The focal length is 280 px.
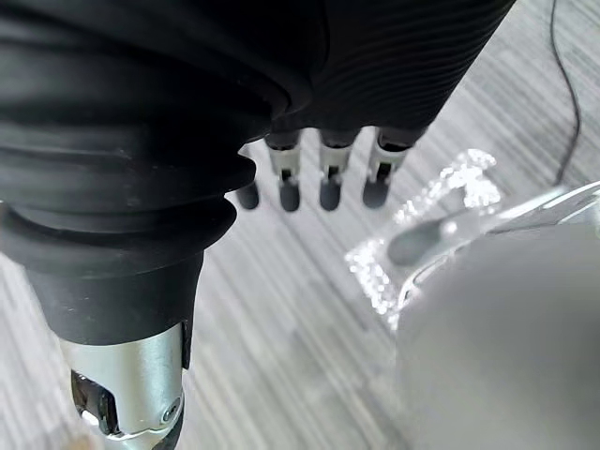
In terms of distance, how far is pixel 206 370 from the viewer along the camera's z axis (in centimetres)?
68.9

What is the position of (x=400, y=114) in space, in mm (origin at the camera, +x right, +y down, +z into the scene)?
(31, -36, 83)

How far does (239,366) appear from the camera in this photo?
65.9cm

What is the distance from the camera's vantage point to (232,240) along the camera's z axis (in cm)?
66.7

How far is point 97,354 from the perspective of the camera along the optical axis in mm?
68

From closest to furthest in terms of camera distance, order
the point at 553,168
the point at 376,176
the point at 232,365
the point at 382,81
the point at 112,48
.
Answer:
the point at 112,48
the point at 382,81
the point at 376,176
the point at 553,168
the point at 232,365

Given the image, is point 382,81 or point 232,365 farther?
point 232,365

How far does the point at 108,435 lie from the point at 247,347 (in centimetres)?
60.7

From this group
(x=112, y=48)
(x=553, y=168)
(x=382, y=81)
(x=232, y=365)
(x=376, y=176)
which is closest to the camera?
(x=112, y=48)

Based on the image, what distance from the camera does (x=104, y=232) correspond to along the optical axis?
0.051 m

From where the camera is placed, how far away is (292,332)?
62.1 centimetres

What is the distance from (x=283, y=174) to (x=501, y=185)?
516 mm

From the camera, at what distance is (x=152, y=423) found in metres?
0.083

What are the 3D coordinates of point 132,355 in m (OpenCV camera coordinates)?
(-0.040, 0.030, 0.071)

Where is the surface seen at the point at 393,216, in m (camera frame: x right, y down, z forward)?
(0.194, -0.040, 0.557)

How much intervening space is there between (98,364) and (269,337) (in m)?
0.601

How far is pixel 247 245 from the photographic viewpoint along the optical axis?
655 mm

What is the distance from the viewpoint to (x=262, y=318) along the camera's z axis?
25.30 inches

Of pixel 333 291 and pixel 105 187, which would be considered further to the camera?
pixel 333 291

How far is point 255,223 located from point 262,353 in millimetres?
296

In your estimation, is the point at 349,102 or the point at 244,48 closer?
the point at 244,48

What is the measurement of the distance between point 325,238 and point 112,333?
544 millimetres

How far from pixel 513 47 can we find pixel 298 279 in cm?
59.6
